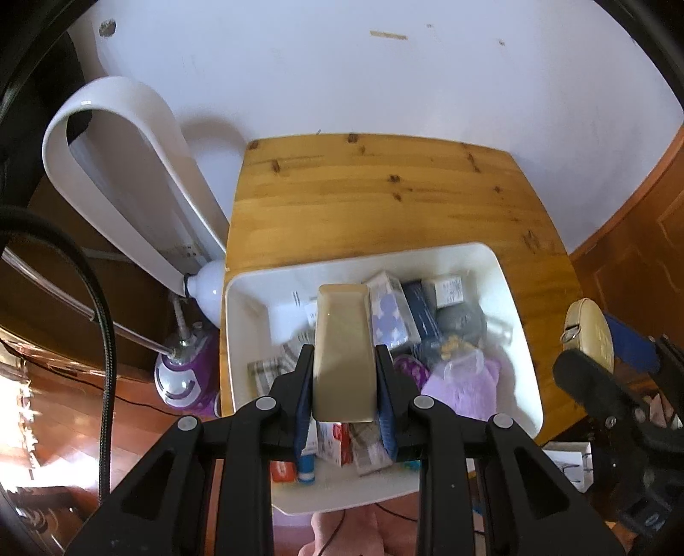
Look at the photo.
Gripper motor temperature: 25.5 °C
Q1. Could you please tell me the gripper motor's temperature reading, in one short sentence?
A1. The gripper motor temperature is 25.5 °C.

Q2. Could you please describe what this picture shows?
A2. A black gripper holds a tan, box-shaped object above a white bin full of assorted small items, which sits on a wooden surface against a pale wall.

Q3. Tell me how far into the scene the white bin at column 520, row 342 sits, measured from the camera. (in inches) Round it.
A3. 10

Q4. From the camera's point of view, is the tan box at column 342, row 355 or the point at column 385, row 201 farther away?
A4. point at column 385, row 201

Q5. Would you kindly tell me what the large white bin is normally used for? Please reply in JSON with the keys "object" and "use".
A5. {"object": "white bin", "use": "storing and carrying small items"}

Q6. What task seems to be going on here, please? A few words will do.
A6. Moving an item into or out of a bin

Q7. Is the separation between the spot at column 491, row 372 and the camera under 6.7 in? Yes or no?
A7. no

